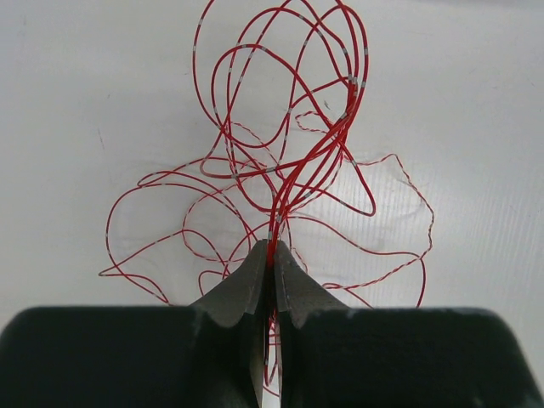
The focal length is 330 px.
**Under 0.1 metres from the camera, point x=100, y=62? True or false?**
false

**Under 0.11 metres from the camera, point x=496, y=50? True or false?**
false

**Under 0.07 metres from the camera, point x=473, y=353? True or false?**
true

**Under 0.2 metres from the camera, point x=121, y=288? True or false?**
false

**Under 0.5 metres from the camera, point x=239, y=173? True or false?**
true

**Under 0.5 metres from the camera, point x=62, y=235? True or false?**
true

